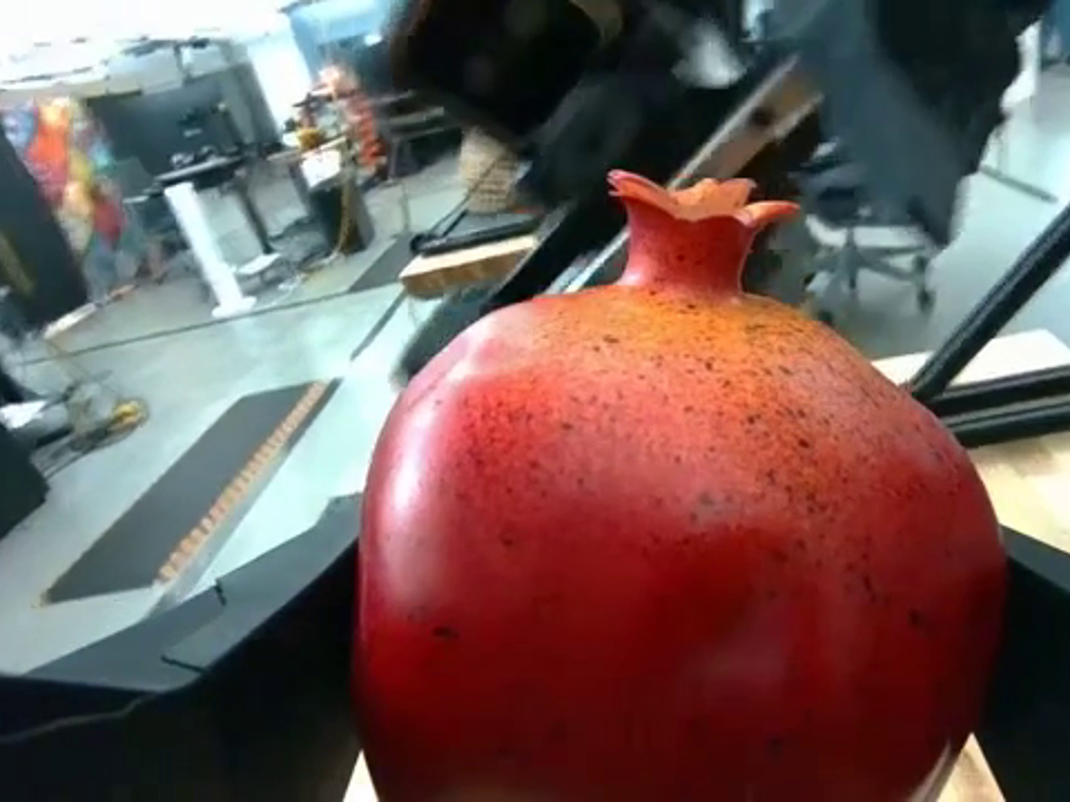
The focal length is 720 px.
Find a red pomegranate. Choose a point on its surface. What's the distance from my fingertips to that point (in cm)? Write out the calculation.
Where the fingertips would meet: pixel (675, 533), depth ≈ 11.0 cm
Red pomegranate: pixel (685, 558), depth ≈ 6.5 cm
Ahead = object depth − fingertip depth = 6.5 − 11.0 = -4.5 cm
Right of the fingertips ≈ -0.3 cm
Down from the fingertips ≈ -0.5 cm
Distance = √(ahead² + right² + down²) = √((-4.5)² + (-0.3)² + (-0.5)²) = 4.5 cm
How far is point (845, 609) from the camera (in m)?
0.067
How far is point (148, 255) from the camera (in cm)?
531.2
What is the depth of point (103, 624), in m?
2.151
